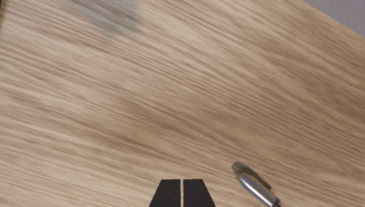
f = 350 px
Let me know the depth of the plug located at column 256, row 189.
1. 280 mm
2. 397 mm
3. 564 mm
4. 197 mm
4
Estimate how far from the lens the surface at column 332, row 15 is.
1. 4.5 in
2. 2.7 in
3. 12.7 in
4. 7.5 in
1
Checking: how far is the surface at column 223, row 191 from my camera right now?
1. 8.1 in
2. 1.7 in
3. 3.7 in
1
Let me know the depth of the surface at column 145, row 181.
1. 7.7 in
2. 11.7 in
1
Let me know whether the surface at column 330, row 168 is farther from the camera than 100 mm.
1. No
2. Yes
2
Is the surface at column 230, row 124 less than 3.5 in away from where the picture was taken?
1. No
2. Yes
1
